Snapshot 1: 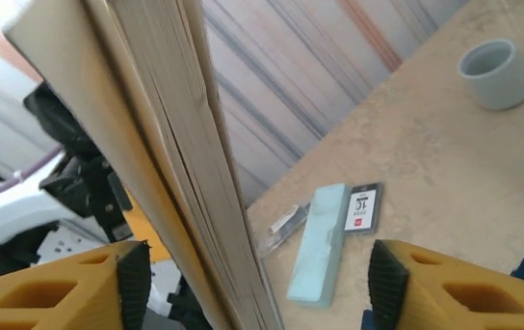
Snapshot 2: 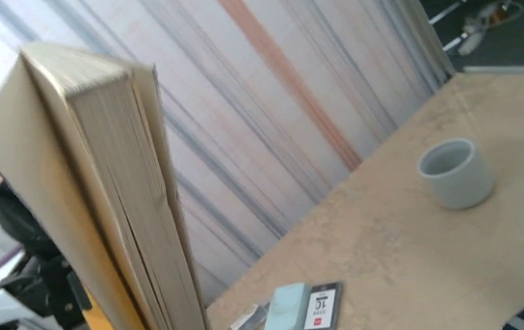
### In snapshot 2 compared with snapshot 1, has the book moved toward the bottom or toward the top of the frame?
toward the bottom

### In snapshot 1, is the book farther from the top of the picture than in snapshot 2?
no

